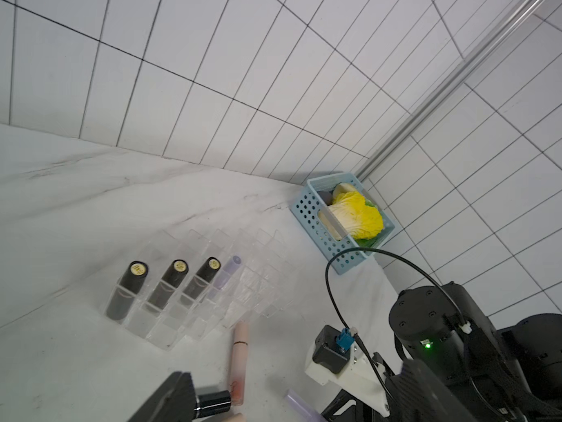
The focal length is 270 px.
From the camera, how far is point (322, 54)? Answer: 525 millimetres
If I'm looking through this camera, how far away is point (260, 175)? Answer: 695 millimetres
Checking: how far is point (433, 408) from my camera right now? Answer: 63 millimetres
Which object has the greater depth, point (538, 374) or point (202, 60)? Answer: point (202, 60)
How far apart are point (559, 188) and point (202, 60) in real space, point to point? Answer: 749 millimetres
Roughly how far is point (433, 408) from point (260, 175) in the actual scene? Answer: 650 millimetres
